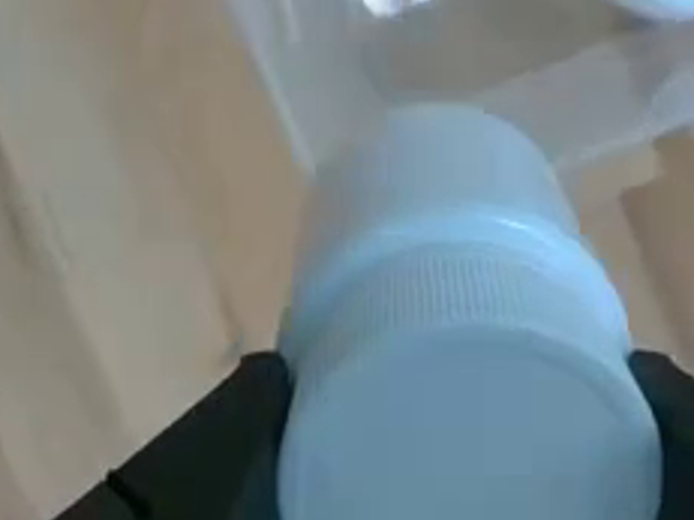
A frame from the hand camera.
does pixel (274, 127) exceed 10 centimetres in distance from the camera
yes
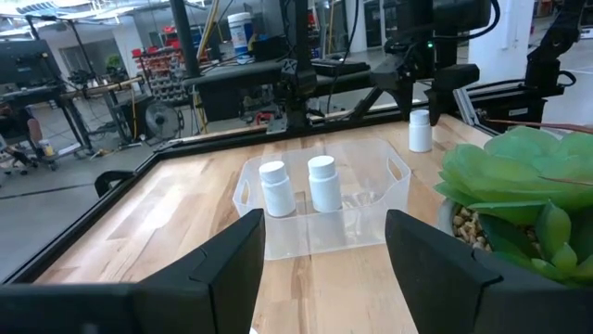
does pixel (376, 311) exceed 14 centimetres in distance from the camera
yes
